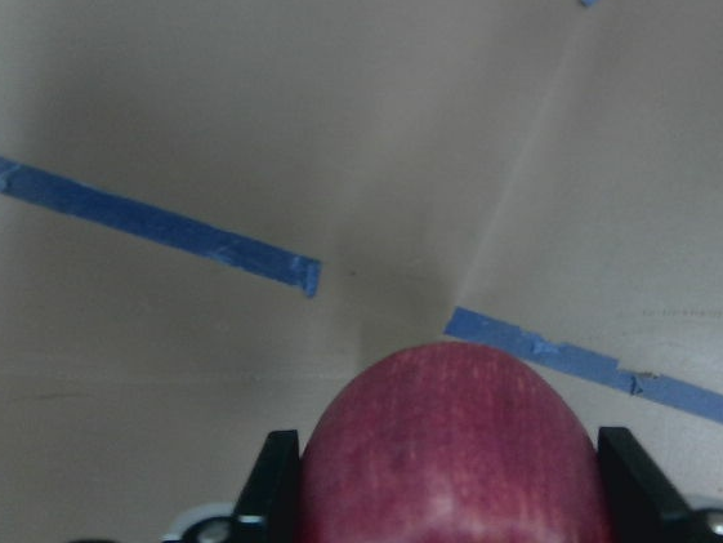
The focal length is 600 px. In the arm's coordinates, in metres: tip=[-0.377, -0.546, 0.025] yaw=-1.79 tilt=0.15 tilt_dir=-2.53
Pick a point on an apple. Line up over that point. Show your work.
Apple: pixel (449, 445)
Going straight down, the gripper lands at: (445, 450)
Offset right in the image ~ -0.005 m
Offset up in the image ~ 0.021 m
Image right, in the arm's axes = (cos(yaw), sin(yaw)) = (cos(-1.79), sin(-1.79)) = (-0.217, -0.976)
Image up, in the arm's axes = (-sin(yaw), cos(yaw)) = (0.976, -0.217)
Move = offset right * image right + offset up * image up = -0.005 * (-0.217, -0.976) + 0.021 * (0.976, -0.217) = (0.022, 0.000) m
Target = tip + move = (-0.377, -0.546) + (0.022, 0.000) = (-0.355, -0.546) m
Length of the move = sqrt(0.022**2 + 0.000**2) = 0.022 m
Lined up before moving (within 0.02 m)? 0.022 >= 0.02, so no
